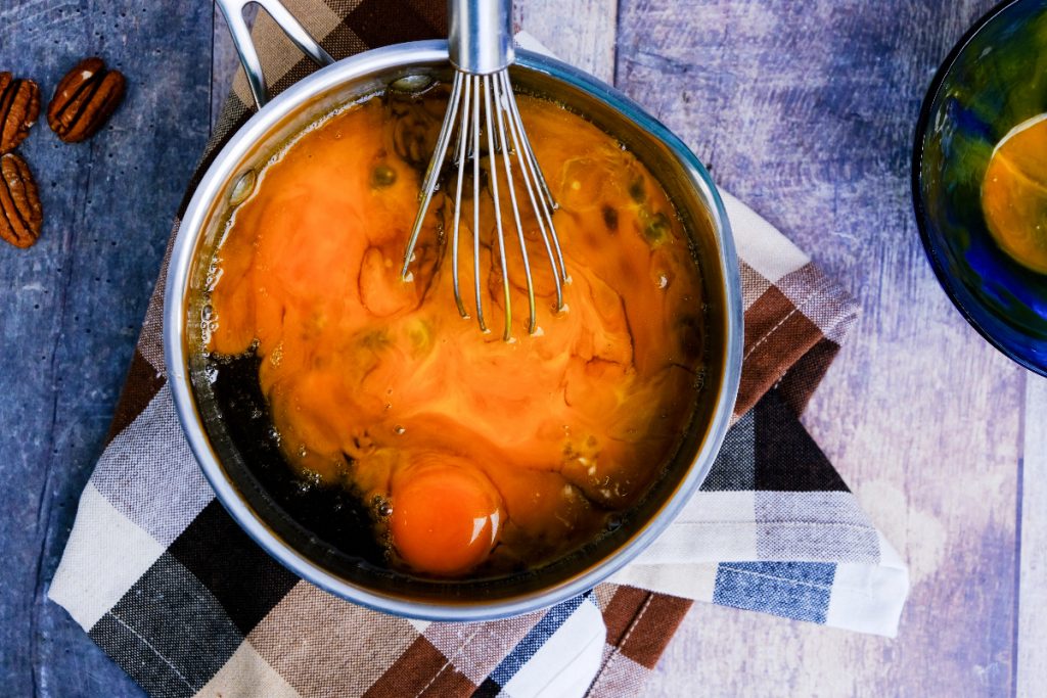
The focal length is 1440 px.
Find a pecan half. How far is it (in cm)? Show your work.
Location: (85, 99)
Endpoints: (58, 137), (106, 71)
Size in pixels = √((106 − 58)² + (137 − 71)²) = 82 px
True size ≈ 3.0 cm
Distance = focal length × true size ÷ size in pixels = 1440 × 3.0 ÷ 82 = 52.7 cm
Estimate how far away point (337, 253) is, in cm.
45.7
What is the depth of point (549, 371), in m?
0.46
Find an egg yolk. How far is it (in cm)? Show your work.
Location: (444, 516)
Endpoints: (437, 456), (450, 574)
Size in pixels = √((450 − 437)² + (574 − 456)²) = 119 px
True size ≈ 3.8 cm
Distance = focal length × true size ÷ size in pixels = 1440 × 3.8 ÷ 119 = 46.0 cm
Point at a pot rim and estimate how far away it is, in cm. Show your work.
Location: (197, 426)
Endpoints: (180, 225), (716, 451)
Size in pixels = √((716 − 180)² + (451 − 225)²) = 582 px
True size ≈ 17.6 cm
Distance = focal length × true size ÷ size in pixels = 1440 × 17.6 ÷ 582 = 43.5 cm
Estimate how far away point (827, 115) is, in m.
0.53
